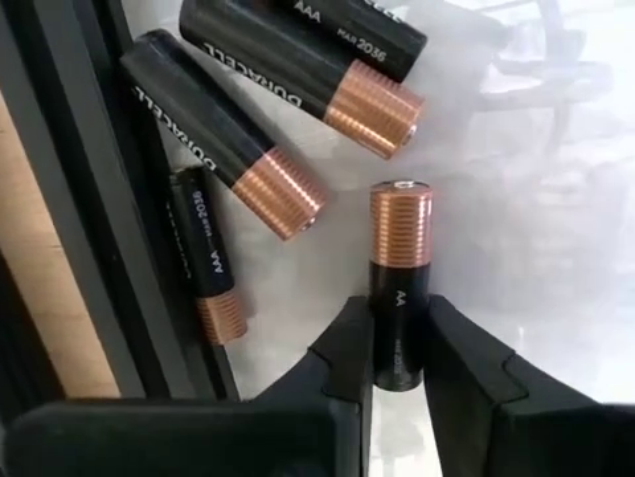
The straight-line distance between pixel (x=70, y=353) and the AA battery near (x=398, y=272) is 9.2cm.
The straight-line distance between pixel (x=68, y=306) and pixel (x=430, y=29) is 10.8cm.
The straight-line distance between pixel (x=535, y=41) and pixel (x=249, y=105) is 5.7cm.
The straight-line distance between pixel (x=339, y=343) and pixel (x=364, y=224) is 2.9cm.
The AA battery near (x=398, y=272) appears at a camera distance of 8.9cm.
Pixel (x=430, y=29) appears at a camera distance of 7.9cm.
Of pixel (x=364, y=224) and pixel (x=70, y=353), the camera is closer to pixel (x=364, y=224).
